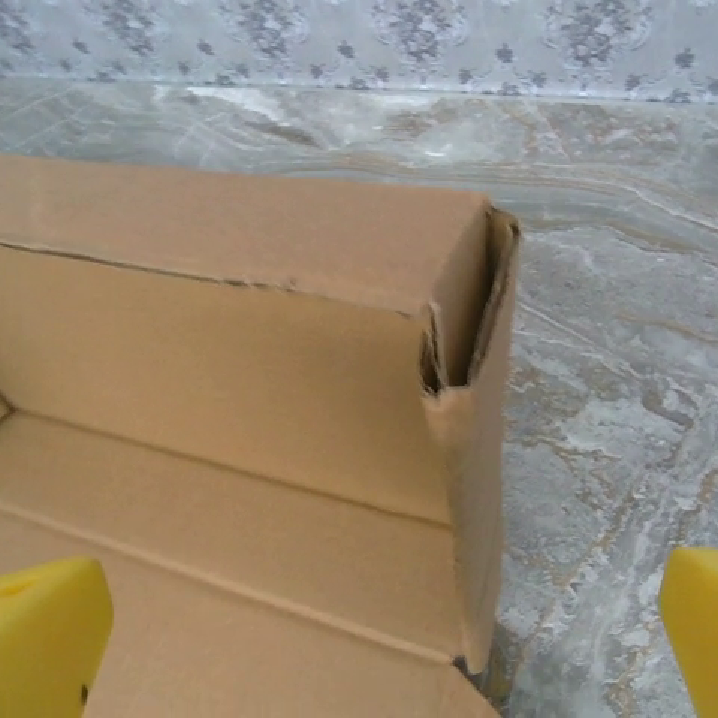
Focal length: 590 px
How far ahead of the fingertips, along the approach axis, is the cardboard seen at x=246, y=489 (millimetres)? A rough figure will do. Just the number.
151

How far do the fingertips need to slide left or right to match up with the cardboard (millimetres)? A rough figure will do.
62 left

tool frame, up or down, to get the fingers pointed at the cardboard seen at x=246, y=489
down

